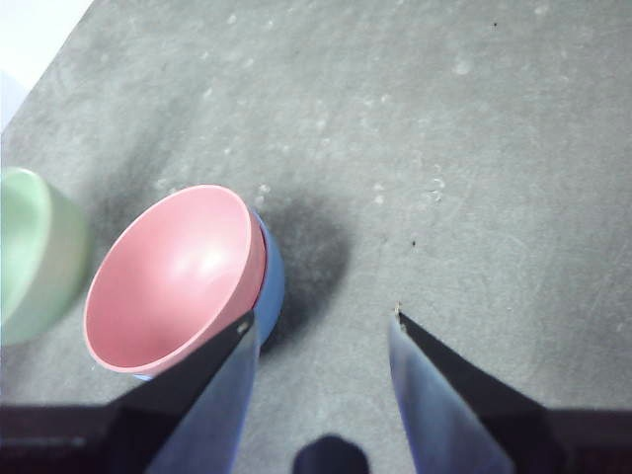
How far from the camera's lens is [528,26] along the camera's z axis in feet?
1.35

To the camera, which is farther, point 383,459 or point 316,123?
point 316,123

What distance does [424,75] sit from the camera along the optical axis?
17.12 inches

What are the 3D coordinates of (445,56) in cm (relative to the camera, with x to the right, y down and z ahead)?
(11.8, -17.4, 43.5)

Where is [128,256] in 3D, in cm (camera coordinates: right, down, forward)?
(-16.0, 1.7, 36.6)

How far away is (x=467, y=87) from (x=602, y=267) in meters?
0.20

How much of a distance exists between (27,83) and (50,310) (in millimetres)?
639

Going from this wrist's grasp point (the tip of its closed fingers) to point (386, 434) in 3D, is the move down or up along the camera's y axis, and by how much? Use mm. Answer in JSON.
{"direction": "down", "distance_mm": 106}

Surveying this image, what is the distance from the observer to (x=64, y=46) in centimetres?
82.5

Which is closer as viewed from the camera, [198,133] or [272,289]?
[272,289]

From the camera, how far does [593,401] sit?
0.26 meters

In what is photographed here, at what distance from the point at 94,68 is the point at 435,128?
0.61 m

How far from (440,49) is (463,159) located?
0.457ft

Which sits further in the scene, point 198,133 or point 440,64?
point 198,133

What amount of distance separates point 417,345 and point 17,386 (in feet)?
1.65

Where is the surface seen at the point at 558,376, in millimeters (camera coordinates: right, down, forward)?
(143, 86, 273)

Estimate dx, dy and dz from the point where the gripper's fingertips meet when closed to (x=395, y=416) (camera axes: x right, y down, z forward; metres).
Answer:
(0.048, 0.096, 0.167)

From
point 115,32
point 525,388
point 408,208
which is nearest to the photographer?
point 525,388

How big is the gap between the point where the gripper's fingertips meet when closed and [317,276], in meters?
0.24

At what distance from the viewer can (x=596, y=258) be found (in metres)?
0.30

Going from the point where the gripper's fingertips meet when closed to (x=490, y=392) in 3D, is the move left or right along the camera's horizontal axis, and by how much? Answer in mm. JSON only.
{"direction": "right", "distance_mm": 32}

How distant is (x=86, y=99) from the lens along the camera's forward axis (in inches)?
27.30

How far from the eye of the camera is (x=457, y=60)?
0.43m

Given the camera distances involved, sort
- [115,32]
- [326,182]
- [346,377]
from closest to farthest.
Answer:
[346,377], [326,182], [115,32]

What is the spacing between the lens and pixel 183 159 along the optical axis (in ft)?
1.72

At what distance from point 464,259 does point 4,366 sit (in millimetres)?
488

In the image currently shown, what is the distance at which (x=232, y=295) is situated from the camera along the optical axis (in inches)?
10.81
